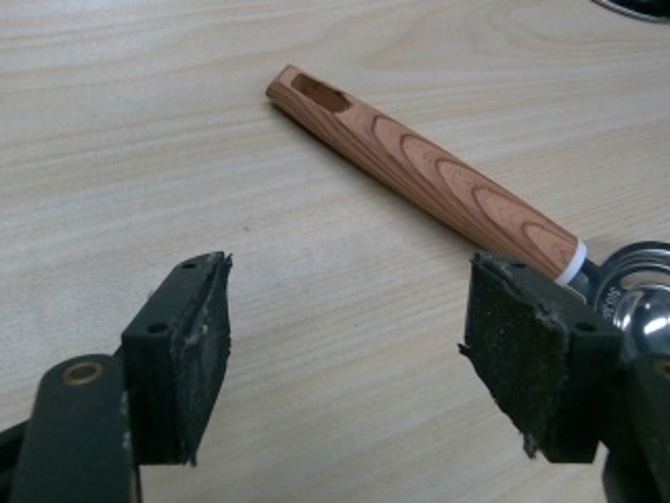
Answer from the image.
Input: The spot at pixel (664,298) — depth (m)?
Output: 0.181 metres
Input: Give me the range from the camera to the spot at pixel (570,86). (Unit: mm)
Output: 208 millimetres
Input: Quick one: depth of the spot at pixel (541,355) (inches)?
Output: 3.0 inches
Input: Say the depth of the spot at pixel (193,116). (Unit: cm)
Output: 15.4 centimetres
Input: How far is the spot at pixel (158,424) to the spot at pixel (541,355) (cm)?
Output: 6.2 centimetres
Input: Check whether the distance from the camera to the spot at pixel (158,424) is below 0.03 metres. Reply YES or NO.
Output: NO
